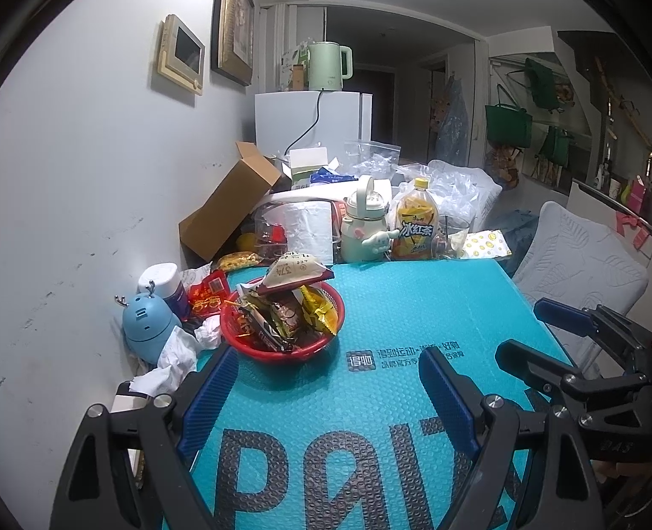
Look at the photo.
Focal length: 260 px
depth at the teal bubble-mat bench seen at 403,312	43 cm
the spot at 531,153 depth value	169 cm
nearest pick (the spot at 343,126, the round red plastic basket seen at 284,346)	The round red plastic basket seen at 284,346
